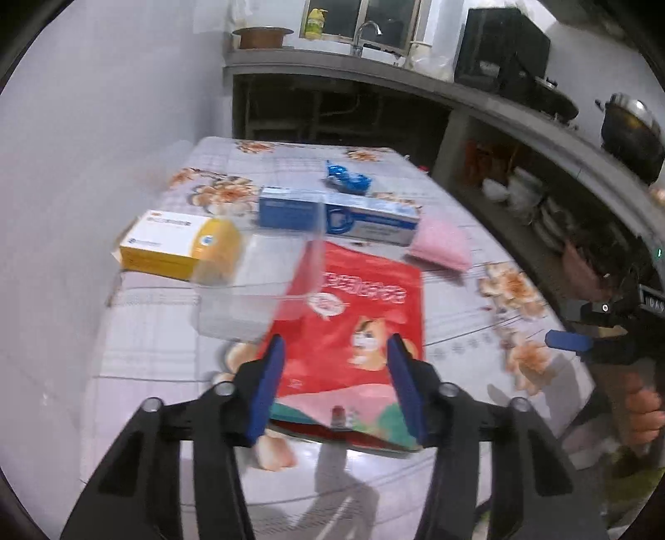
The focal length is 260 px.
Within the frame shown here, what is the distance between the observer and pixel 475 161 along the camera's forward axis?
2.904 feet

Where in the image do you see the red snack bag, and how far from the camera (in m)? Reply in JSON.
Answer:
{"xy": [362, 332], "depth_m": 0.220}

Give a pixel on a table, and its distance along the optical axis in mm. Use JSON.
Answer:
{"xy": [137, 353], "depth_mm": 164}

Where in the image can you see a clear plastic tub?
[254,287]

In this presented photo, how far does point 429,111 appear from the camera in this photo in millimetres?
1196

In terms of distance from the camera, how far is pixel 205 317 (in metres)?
0.208

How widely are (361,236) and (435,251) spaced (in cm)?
9.5

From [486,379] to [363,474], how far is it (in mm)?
147

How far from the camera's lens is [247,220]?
320mm

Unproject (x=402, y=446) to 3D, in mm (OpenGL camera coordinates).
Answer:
(49, -116, -147)

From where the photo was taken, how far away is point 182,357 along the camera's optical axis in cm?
17.6

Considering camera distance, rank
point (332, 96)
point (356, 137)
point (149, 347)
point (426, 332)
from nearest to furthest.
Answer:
point (149, 347) → point (426, 332) → point (332, 96) → point (356, 137)

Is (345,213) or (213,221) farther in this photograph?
(345,213)

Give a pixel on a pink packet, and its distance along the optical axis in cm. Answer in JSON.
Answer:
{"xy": [441, 245], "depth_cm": 29.1}

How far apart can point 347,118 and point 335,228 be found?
3.968ft

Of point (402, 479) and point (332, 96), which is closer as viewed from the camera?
point (402, 479)

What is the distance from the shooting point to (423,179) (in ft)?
1.769

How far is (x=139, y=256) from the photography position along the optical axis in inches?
8.09

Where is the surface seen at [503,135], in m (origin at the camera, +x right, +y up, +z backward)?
(0.797, 0.678, -0.851)

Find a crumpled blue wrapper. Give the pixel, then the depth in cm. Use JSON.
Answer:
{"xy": [347, 177], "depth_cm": 39.1}

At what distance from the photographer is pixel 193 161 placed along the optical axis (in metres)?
0.425

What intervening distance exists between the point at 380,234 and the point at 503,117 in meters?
0.748
